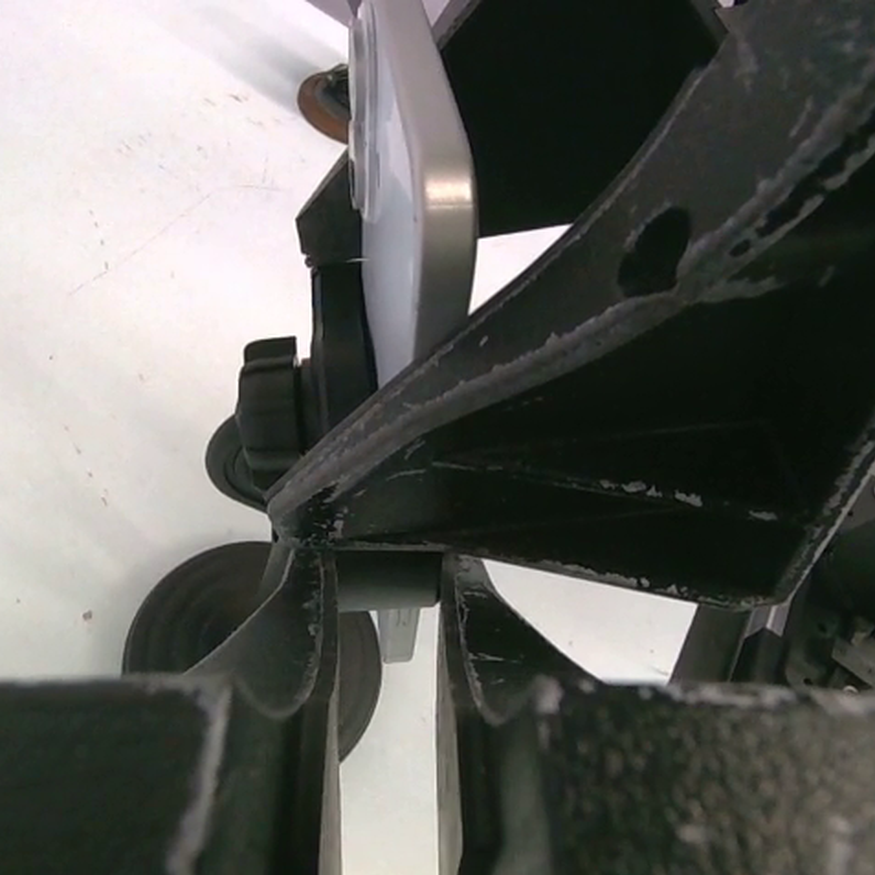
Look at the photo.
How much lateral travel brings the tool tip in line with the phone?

0.3 centimeters right.

